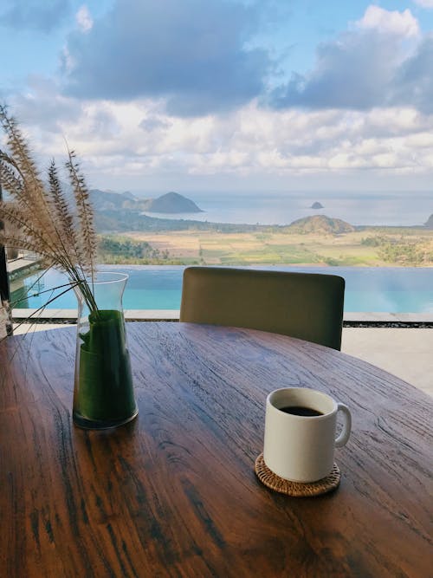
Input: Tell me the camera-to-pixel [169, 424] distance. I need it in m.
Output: 1.104
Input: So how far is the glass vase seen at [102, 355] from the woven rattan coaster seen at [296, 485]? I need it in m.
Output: 0.324
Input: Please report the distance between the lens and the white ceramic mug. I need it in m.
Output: 0.944
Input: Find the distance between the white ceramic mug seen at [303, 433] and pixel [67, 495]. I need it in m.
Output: 0.315
